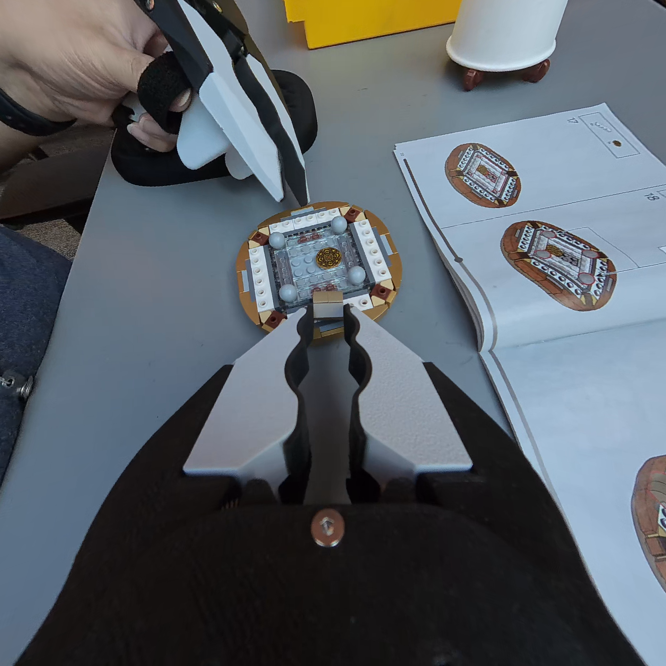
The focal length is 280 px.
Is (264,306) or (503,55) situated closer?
(264,306)

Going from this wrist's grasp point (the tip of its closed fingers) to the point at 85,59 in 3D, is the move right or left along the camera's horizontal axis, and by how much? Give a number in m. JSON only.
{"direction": "left", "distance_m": 0.148}

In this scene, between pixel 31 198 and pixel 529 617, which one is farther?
pixel 31 198

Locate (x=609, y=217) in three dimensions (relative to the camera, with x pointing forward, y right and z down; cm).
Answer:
(17.9, 17.8, -7.4)

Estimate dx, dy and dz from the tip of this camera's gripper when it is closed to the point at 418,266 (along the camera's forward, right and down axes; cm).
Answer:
(3.2, 5.8, -3.1)

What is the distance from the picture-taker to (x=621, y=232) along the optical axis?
0.17 m

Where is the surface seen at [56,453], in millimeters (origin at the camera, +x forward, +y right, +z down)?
(155, -154, 67)

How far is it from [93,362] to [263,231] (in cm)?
13.7

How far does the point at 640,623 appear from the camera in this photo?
10.7cm

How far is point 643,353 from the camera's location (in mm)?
148

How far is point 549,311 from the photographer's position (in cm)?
14.8

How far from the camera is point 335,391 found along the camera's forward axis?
0.513 ft

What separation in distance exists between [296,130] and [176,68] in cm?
10.1

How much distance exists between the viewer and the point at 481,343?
0.498 feet

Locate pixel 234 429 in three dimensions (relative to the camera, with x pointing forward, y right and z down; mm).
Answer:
(73, -26, 25)

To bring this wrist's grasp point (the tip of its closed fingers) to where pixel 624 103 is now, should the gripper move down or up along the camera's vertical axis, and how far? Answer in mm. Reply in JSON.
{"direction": "up", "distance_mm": 178}

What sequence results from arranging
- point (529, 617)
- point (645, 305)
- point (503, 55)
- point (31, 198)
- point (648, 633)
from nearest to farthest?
point (529, 617) < point (648, 633) < point (645, 305) < point (503, 55) < point (31, 198)

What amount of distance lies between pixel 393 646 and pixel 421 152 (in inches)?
11.01

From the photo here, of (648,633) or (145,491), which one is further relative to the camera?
(648,633)

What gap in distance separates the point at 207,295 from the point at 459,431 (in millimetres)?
176

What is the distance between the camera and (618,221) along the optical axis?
0.18 metres

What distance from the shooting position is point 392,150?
0.24 m

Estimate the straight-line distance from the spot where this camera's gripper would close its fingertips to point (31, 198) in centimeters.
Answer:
41.8

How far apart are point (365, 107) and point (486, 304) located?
235mm

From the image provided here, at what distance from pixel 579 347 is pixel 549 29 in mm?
264

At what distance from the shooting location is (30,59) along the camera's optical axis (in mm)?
172

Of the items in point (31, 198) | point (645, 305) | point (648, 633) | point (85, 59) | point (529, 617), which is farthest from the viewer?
point (31, 198)
